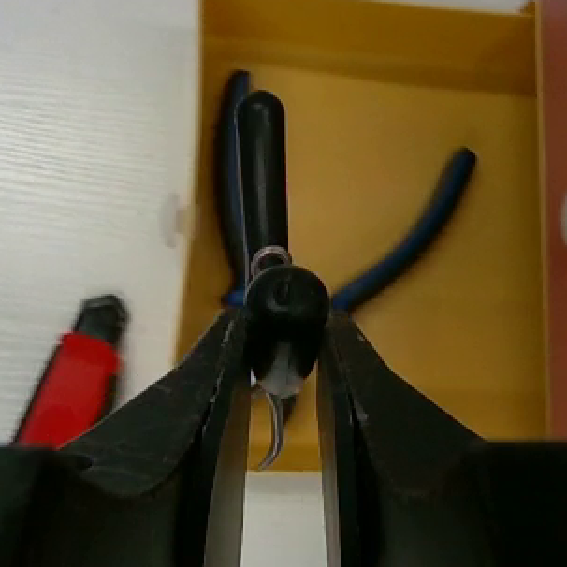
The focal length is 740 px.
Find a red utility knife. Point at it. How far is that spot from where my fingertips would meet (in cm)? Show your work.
Where the fingertips would meet: pixel (281, 326), depth ~ 14.9 cm
Red utility knife: pixel (73, 395), depth ~ 29.3 cm
Ahead = object depth - fingertip depth = 29.3 - 14.9 = 14.4 cm
Right of the fingertips ~ -8.3 cm
Down from the fingertips ~ 4.8 cm
Straight-line distance = sqrt(ahead**2 + right**2 + down**2) = sqrt(14.4**2 + (-8.3)**2 + 4.8**2) = 17.3 cm
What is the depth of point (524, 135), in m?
0.343
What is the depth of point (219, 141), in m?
0.320
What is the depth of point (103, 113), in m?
0.326
